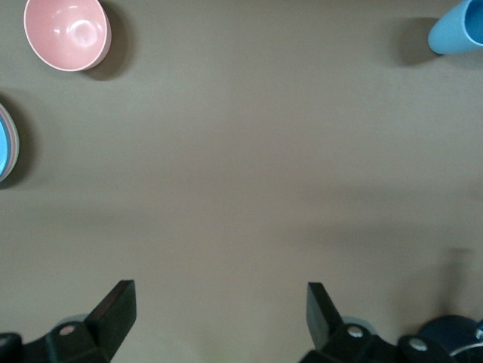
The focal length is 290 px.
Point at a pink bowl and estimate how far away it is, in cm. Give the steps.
Location: (68, 32)
Edges: (26, 35), (110, 35)
Size in pixels = 110 − 26 = 84 px
Actual size ≈ 13.6 cm
Depth = focal length × actual size ÷ size in pixels = 290 × 13.6 ÷ 84 = 47.0 cm
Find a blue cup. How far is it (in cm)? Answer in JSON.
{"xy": [456, 33], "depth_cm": 41.7}
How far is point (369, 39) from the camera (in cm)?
49.9
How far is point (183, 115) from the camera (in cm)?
53.7
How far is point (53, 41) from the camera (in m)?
0.498
